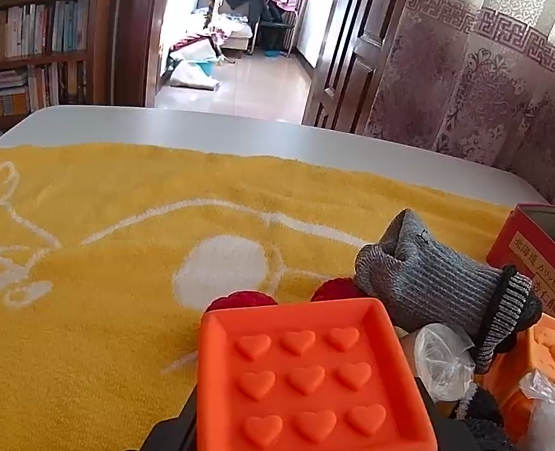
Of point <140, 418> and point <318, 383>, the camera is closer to point <318, 383>.
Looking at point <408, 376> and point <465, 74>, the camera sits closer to point <408, 376>.
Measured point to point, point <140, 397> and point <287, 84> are 353.5 centimetres apart.
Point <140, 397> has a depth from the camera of 16.0 centimetres.
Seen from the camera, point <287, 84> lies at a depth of 341.2 centimetres.
